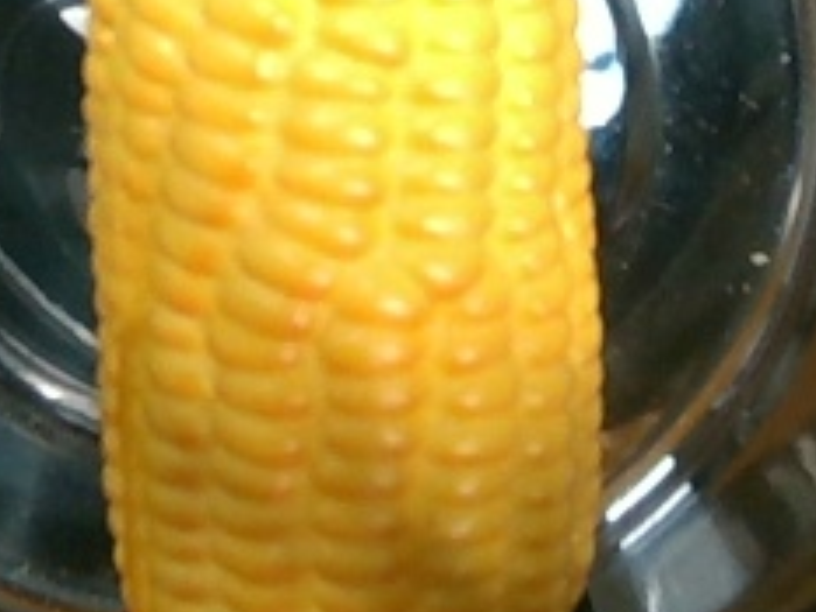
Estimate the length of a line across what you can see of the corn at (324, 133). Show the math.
True size ≈ 4.4 cm
Edges: (91, 149), (577, 117)
Size in pixels = sqrt((577 - 91)^2 + (149 - 117)^2) = 487 px
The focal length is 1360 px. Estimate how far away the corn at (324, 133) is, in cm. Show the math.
Distance from the camera = focal length * true size / size in pixels = 1360 * 4.4 / 487 = 12.3 cm
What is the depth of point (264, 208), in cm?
11.4
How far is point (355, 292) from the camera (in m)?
0.115
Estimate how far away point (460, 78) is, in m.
0.114
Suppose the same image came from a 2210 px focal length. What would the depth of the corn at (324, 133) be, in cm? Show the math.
Distance from the camera = focal length * true size / size in pixels = 2210 * 4.4 / 487 = 20.0 cm
